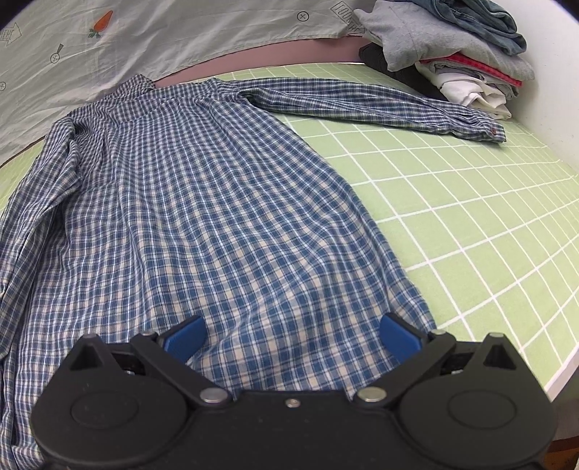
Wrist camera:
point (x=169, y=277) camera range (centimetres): 16
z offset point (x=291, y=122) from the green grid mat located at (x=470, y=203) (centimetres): 8
